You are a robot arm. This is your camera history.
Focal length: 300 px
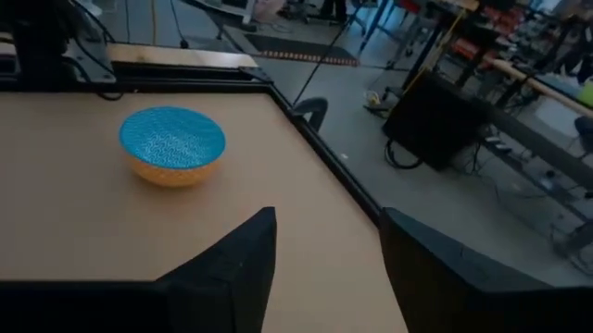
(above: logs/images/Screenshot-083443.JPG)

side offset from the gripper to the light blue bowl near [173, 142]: 0.18 metres left
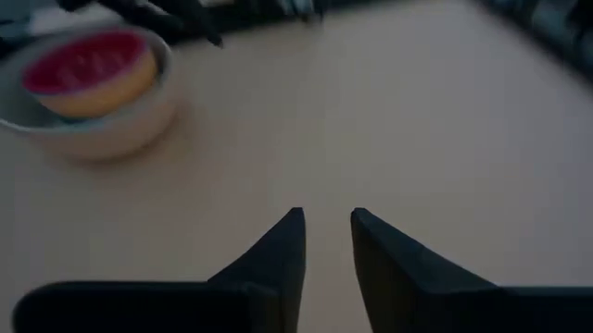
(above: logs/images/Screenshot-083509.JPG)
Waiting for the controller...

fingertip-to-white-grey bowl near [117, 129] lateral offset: 0.18 metres left
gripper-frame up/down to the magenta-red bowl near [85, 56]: 0.05 metres up
